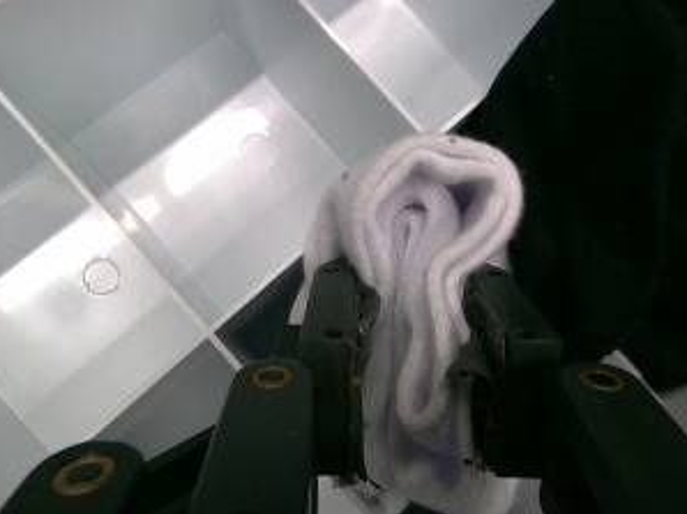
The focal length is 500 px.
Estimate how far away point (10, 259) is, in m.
0.145
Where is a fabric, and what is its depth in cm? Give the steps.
Location: (411, 227)
Endpoints: (399, 511), (408, 137)
Apparent span = √((408 − 399)² + (511 − 137)²) = 374 px
True span ≈ 6.3 cm
Depth = focal length × true span ÷ apparent span = 500 × 6.3 ÷ 374 = 8.4 cm
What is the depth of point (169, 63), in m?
0.155
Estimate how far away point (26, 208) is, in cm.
14.7
